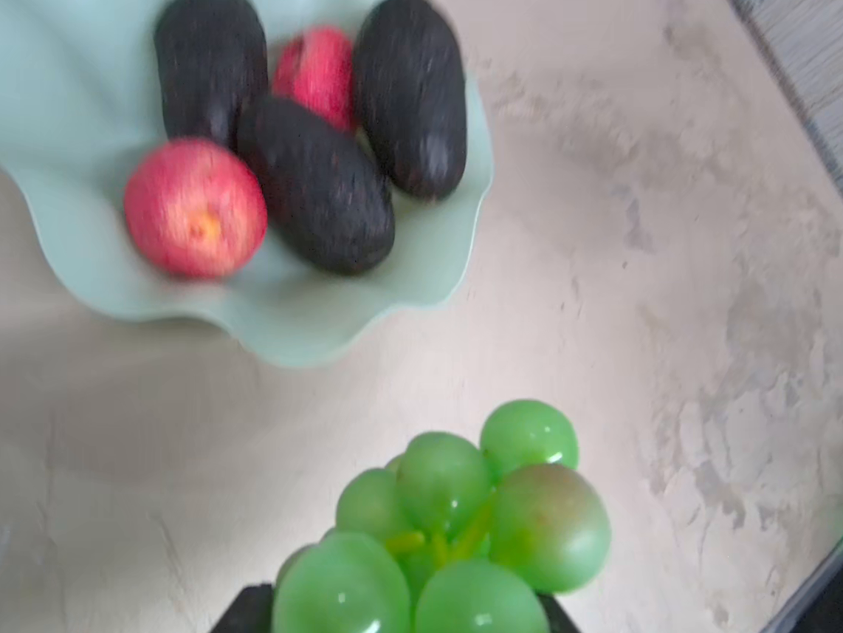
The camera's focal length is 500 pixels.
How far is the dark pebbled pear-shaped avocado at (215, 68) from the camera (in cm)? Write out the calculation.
True size ≈ 5.1 cm
Endpoints: (158, 72), (266, 66)
Apparent size = √((266 - 158)² + (72 - 66)²) = 108 px
Depth = focal length × true size / apparent size = 500 × 5.1 / 108 = 23.6 cm
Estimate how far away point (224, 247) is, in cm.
20.9
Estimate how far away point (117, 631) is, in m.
0.198
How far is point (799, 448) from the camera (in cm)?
37.4
